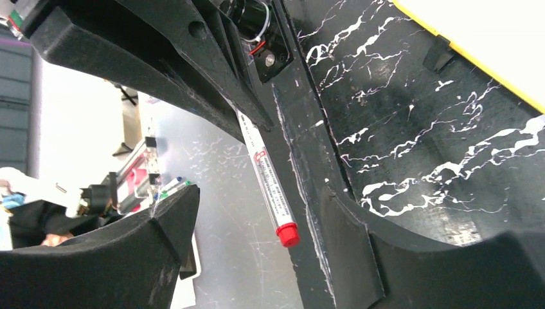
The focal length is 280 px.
Question: Is the gripper going to be short of the whiteboard at pixel column 493, row 29 even after moving 6.3cm in the direction it points?
Answer: Yep.

Question: State the lateral offset of the red marker cap at pixel column 286, row 232 with respect to the gripper tips. Measure in centimeters. Answer in a sentence.
Answer: The arm's lateral step to align the jaws with the red marker cap at pixel column 286, row 232 is 1.4cm right.

Question: State the lateral offset of the whiteboard at pixel column 493, row 29 with respect to the gripper tips. Measure in centimeters. Answer in a sentence.
Answer: In the left-right direction, the whiteboard at pixel column 493, row 29 is displaced from the claw by 19.1cm right.

